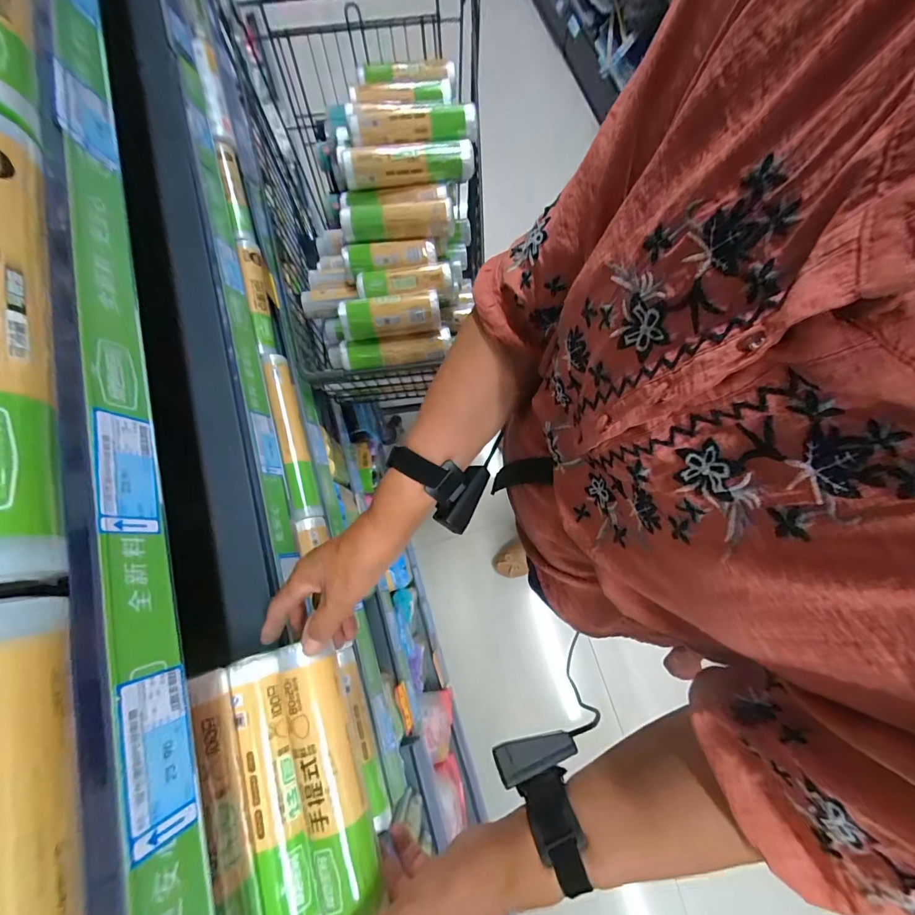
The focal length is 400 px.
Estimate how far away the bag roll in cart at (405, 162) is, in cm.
71.9
